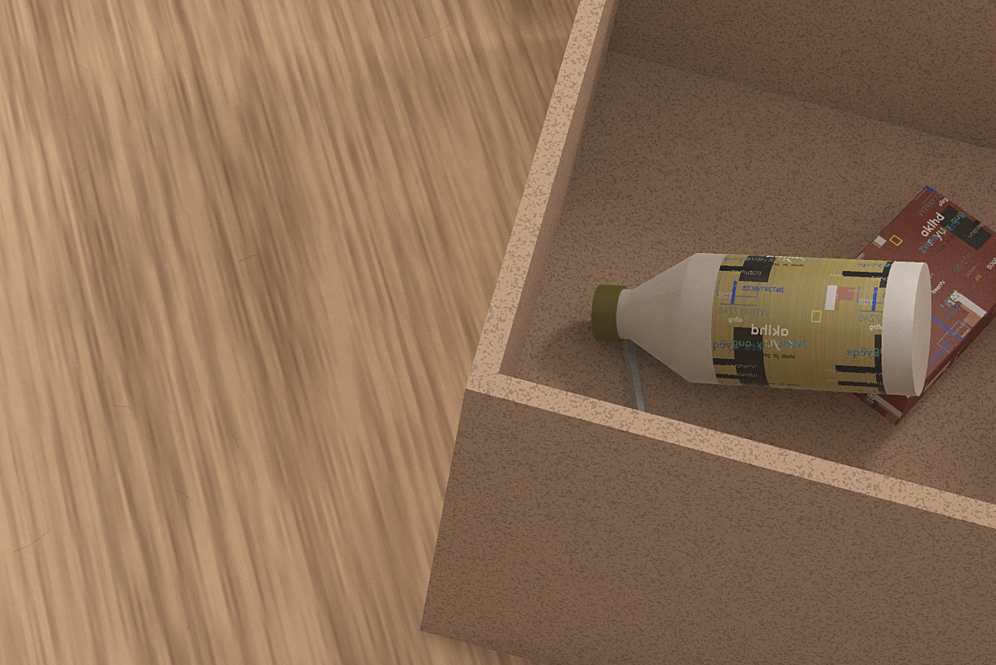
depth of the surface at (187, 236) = 124 cm
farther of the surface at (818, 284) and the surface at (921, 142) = the surface at (921, 142)
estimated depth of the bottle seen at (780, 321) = 116 cm
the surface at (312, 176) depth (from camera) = 128 cm
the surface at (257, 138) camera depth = 129 cm
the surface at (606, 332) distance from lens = 121 cm
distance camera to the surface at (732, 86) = 134 cm
